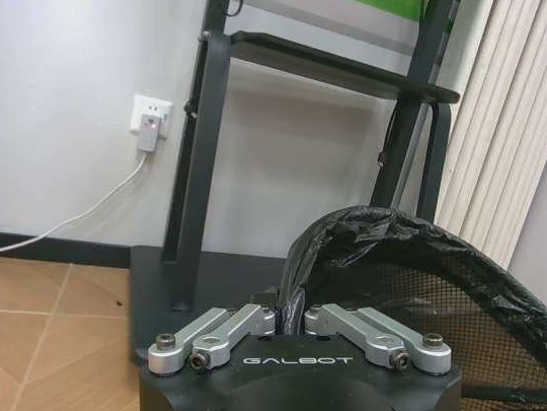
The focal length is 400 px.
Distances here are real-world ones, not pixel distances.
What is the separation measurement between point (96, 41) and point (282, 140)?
487mm

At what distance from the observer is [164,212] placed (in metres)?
1.010

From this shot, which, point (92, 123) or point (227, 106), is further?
point (227, 106)

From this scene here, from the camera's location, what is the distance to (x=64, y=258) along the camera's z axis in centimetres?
96.3

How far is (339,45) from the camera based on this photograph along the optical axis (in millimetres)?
1021

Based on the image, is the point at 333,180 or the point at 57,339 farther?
the point at 333,180

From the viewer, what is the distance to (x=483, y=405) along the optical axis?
27.6 cm

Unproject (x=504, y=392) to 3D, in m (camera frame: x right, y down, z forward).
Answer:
(0.156, 0.126, 0.269)

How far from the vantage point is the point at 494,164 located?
1082mm

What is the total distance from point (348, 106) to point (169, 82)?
18.42 inches

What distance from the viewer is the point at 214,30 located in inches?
28.48

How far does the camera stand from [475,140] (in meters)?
1.035

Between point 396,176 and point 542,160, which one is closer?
point 396,176

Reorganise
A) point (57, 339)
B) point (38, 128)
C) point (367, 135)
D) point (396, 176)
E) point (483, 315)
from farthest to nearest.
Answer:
point (367, 135)
point (396, 176)
point (38, 128)
point (57, 339)
point (483, 315)

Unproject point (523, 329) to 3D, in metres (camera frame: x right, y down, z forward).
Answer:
(0.171, 0.085, 0.274)

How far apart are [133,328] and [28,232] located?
1.558 feet

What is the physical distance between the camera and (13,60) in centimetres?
82.6

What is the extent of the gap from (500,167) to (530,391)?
96.6 centimetres

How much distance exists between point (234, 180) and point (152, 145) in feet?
0.746

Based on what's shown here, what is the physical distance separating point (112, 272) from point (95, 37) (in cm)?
54.8

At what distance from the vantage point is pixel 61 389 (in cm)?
59.2

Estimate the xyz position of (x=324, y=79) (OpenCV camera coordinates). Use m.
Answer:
(0.119, -0.295, 0.940)

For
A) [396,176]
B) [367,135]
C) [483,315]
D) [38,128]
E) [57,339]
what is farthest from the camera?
[367,135]
